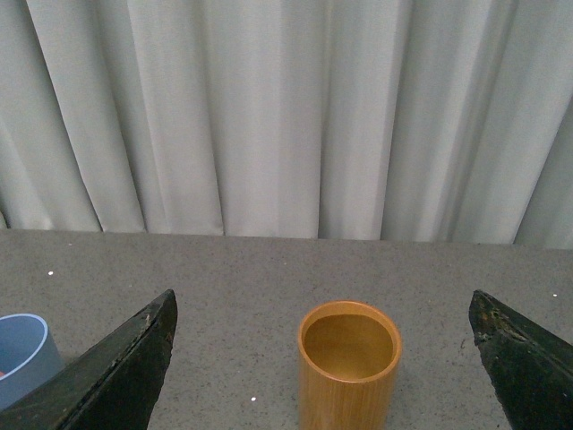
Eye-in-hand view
**At which pixel can you see any holder, and how far away, in millimeters?**
(348, 369), 342 mm

**Estimate the camera's range to the point at (132, 169). I need it in millimeters. Digits only.**
610

**Give me the depth of the point at (212, 196). I need it in millimeters. Digits only.**
609

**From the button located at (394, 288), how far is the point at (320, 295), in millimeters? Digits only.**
not found

